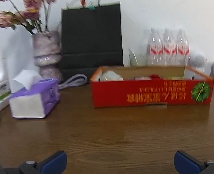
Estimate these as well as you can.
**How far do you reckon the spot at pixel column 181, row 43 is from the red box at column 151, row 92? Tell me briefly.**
Around 42.5cm, point to point.

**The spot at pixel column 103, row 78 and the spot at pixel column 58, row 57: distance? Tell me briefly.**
Close to 26.6cm.

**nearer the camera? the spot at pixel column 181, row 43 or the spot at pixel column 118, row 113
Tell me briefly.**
Pretty sure it's the spot at pixel column 118, row 113.

